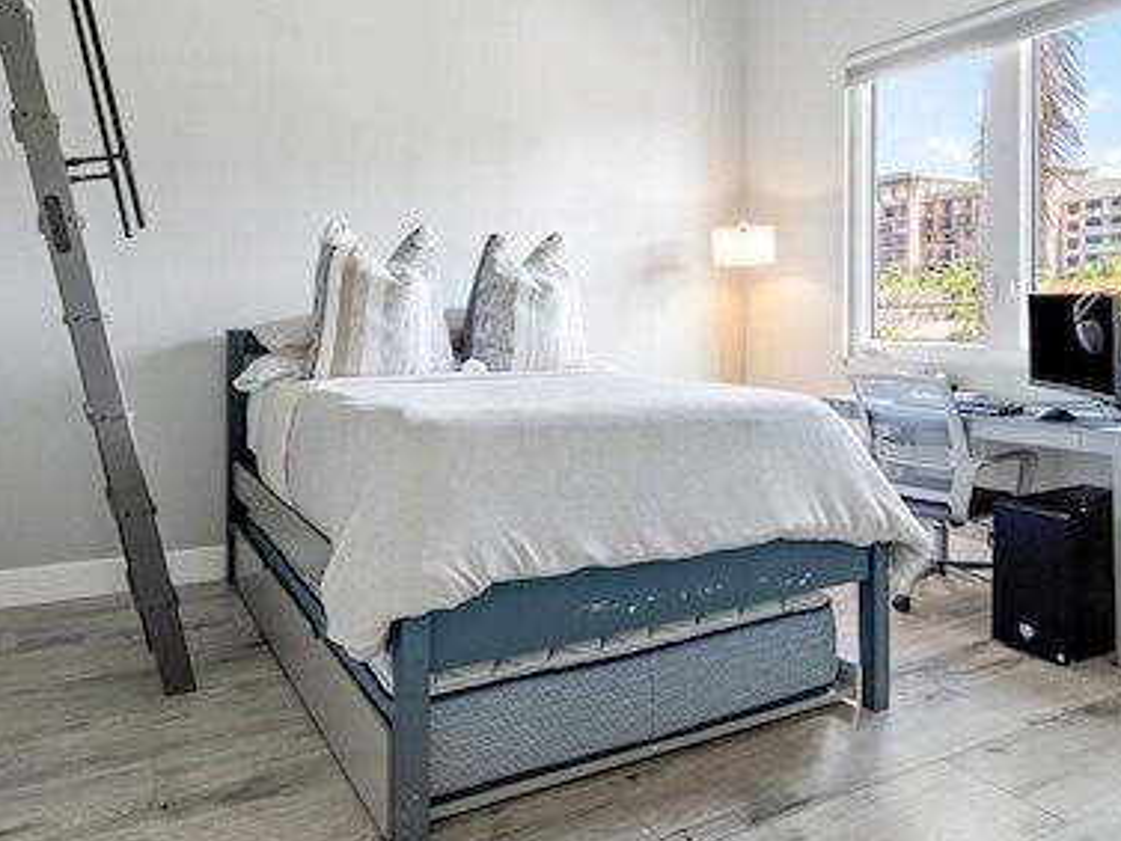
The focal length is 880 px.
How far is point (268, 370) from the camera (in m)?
3.004
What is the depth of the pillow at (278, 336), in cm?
308.2
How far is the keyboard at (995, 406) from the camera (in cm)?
297.3
